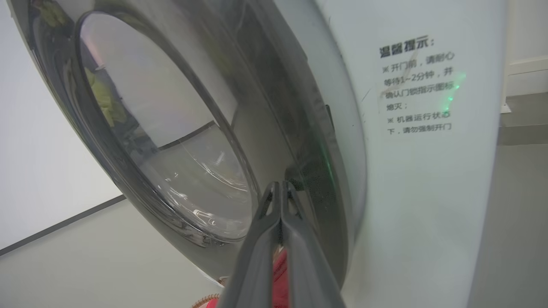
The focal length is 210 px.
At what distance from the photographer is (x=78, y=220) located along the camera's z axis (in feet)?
4.09

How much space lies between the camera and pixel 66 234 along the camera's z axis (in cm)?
114.5

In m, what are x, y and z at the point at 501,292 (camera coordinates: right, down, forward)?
(0.397, 0.246, 0.340)

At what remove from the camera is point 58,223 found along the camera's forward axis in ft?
3.89

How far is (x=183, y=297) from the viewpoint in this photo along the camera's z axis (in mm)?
594

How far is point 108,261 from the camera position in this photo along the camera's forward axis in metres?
0.82

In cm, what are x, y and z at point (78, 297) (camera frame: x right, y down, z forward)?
(-68.2, 50.8, 68.5)

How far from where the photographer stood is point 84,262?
0.86m

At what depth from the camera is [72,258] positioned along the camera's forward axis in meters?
0.91

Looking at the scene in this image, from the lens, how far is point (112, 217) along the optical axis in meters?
1.14

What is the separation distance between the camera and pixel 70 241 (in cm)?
105.2

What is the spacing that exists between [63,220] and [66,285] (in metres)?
0.65

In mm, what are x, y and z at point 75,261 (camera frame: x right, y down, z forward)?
(-884, 485, 885)

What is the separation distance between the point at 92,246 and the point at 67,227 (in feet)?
1.54
